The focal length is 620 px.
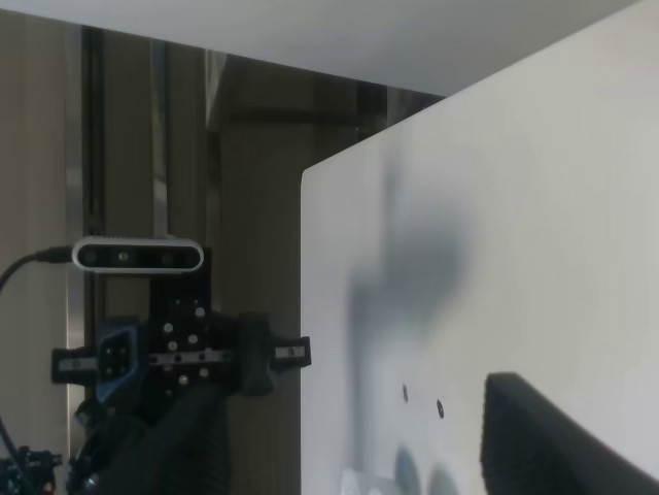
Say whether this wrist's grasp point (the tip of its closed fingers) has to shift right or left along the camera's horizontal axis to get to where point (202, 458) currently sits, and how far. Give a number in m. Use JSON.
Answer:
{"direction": "left", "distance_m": 0.023}

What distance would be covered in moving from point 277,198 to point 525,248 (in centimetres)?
112.5

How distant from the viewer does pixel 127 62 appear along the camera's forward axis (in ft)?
4.391

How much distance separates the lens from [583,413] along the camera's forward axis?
0.902 feet

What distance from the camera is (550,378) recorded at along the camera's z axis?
29.8cm

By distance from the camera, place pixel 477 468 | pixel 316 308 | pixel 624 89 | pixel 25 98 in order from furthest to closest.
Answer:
pixel 25 98 > pixel 316 308 > pixel 624 89 > pixel 477 468

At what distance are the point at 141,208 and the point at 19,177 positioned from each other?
0.237 m

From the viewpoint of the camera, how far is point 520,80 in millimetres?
333

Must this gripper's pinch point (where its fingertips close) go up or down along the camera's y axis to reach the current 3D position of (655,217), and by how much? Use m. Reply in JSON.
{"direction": "up", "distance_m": 0.044}

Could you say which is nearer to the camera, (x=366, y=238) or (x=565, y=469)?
(x=565, y=469)

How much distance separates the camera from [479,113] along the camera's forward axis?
375mm

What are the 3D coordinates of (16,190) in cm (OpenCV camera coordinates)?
(-60.9, -12.0, 123.0)

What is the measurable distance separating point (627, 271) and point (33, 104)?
1.254 meters

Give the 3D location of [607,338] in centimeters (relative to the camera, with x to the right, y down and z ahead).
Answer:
(11.7, 3.6, 26.2)

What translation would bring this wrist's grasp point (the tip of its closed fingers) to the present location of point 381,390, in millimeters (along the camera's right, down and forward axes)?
(40, 84, 395)

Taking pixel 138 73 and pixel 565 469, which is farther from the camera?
pixel 138 73

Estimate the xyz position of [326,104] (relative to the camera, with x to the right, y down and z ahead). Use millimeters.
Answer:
(-2, -349, 1478)

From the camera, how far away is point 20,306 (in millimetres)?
1085

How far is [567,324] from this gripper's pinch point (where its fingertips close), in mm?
198

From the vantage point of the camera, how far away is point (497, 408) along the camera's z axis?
0.338ft

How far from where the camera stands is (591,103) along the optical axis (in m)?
0.276

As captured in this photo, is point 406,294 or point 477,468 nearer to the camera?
point 477,468

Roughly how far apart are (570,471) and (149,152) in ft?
4.427

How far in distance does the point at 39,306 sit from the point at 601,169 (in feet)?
3.418

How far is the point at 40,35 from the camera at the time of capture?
1.256 meters

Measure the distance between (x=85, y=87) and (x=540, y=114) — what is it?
119.3 cm

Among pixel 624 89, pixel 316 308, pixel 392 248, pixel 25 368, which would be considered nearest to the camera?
pixel 624 89
